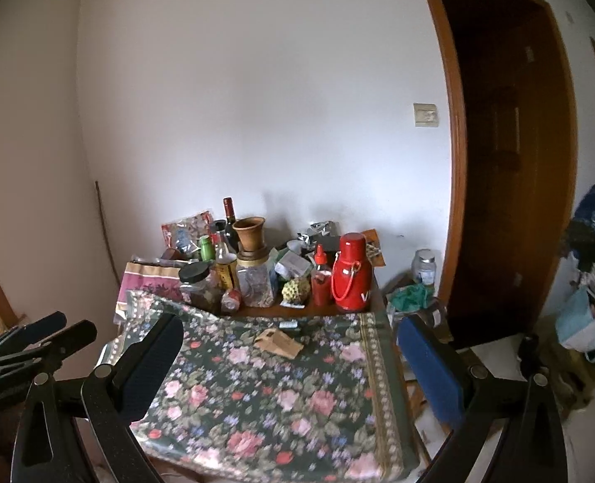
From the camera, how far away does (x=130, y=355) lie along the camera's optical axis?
72 millimetres

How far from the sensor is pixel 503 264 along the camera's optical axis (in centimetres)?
133.1

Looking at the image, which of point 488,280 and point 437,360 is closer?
point 437,360

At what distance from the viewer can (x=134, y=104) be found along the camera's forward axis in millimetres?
771

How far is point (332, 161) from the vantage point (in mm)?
834

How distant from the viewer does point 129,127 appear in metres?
0.813

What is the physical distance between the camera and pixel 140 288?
2.369 ft

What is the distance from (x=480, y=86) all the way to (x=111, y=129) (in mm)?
2100

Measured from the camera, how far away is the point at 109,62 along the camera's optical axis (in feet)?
2.211

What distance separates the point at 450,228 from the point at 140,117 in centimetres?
130.5

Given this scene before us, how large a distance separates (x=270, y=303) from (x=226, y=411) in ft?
1.149

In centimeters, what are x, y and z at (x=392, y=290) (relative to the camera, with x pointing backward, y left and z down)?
(-102.7, -40.8, 20.6)

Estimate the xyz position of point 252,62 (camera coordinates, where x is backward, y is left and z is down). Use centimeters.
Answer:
(-70.2, 14.7, -60.4)

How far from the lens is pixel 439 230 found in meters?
0.896

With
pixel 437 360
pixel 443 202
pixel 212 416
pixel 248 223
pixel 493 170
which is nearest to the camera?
pixel 437 360

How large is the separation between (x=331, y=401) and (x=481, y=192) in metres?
1.734

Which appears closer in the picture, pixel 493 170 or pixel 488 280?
pixel 493 170

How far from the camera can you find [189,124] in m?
0.808

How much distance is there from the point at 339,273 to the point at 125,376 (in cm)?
58.4

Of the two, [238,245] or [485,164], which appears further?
[485,164]

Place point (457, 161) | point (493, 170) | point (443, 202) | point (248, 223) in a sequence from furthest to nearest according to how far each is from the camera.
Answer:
point (493, 170) → point (443, 202) → point (457, 161) → point (248, 223)

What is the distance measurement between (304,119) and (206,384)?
0.808 metres

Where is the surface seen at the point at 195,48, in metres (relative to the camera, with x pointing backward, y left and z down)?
(-0.676, 0.359, -0.702)
